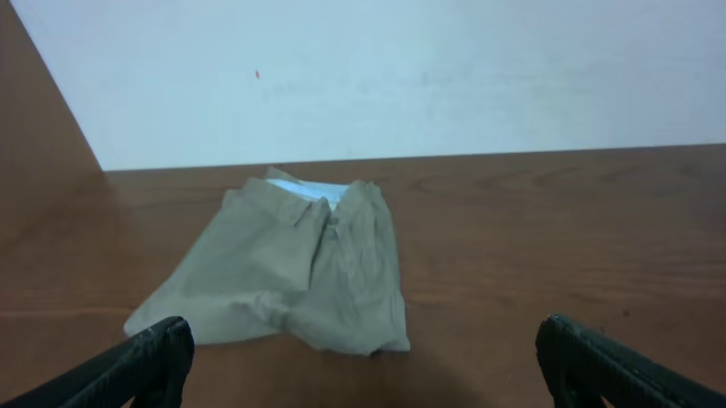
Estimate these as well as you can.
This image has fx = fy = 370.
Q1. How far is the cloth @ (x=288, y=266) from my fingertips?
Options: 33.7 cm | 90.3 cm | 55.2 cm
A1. 33.7 cm

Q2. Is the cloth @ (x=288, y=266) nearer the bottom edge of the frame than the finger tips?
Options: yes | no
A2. no

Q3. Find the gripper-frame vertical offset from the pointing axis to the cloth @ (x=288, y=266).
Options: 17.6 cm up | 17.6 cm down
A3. 17.6 cm down

